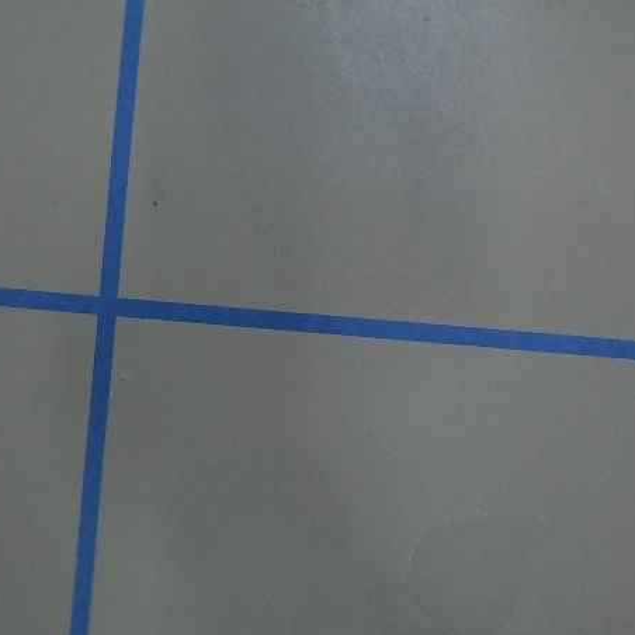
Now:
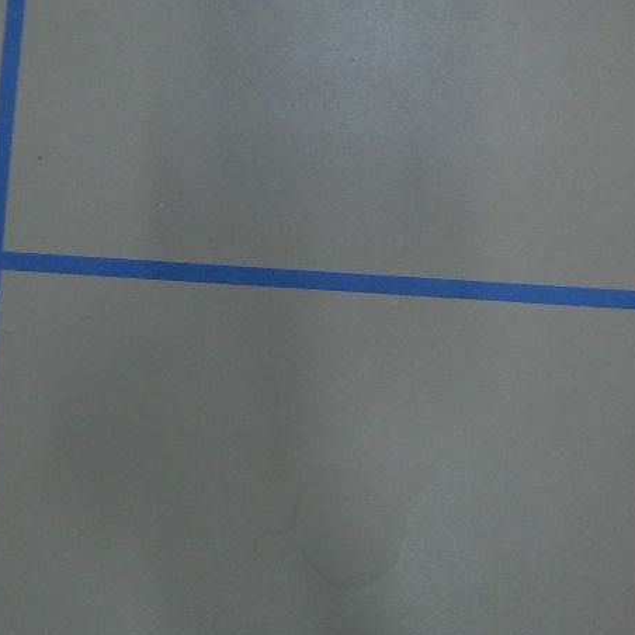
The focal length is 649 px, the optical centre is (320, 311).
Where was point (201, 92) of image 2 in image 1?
[319, 138]
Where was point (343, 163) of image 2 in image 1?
[463, 213]
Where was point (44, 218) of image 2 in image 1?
[159, 265]
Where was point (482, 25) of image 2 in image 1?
[610, 72]
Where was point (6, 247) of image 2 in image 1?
[121, 294]
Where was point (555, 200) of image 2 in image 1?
out of view
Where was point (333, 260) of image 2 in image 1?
[452, 312]
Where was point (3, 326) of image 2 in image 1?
[118, 373]
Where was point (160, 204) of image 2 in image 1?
[277, 252]
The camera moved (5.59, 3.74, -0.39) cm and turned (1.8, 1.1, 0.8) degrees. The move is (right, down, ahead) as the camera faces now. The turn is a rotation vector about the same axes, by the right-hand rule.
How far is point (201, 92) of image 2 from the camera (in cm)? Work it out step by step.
In image 1: (319, 138)
Lens distortion: small
Without the rotation = (319, 138) rotated by (-1.8, -1.1, -0.8) degrees = (304, 160)
Shift in x = 304 − 201 = 103 px
Pixels from centre = 304 − 320 = -16 px
Depth = (focal length × move right − pixels from centre × move ahead) / shift = (649 × 5.59 − (-16) × (-0.39)) / 103 = (3627.91 − 6.24) / 103 = 3621.67 / 103 = 35.2 cm
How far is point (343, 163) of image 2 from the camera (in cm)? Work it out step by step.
In image 1: (463, 213)
Lens distortion: small
Without the rotation = (463, 213) rotated by (-1.8, -1.1, -0.8) degrees = (448, 232)
Shift in x = 448 − 343 = 105 px
Pixels from centre = 448 − 320 = 128 px
Depth = (focal length × move right − pixels from centre × move ahead) / shift = (649 × 5.59 − 128 × (-0.39)) / 105 = (3627.91 − (-49.92)) / 105 = 3677.83 / 105 = 35.0 cm
